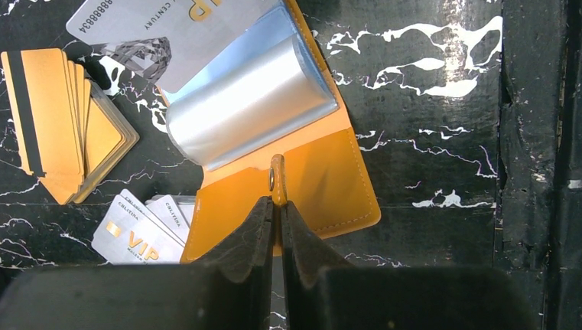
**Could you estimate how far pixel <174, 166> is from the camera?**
approx. 23.4 cm

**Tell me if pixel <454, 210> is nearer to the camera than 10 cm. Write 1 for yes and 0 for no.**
0

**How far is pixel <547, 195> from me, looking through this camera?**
approx. 18.9 cm

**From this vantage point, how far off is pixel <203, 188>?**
approx. 20.8 cm

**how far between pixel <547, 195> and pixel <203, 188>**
approx. 20.2 cm

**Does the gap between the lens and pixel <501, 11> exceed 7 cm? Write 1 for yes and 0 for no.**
1

